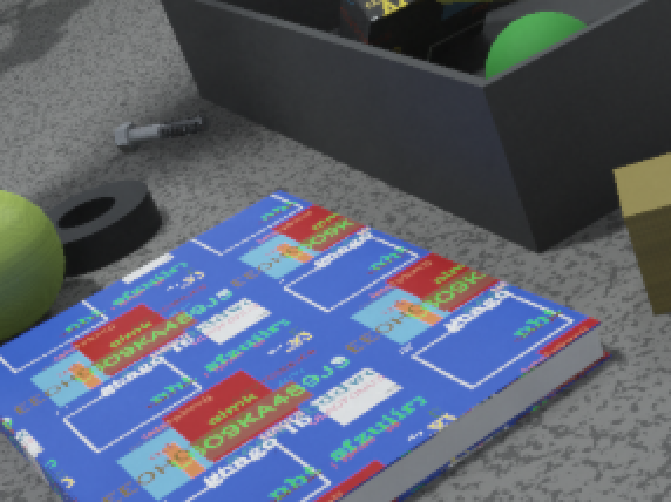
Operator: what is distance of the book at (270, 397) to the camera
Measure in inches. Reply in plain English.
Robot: 20.9 in or so.
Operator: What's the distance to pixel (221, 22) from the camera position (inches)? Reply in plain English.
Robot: The camera is 32.1 in from pixel (221, 22).
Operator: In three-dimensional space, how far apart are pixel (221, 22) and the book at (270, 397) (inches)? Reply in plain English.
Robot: Around 13.3 in, point to point.
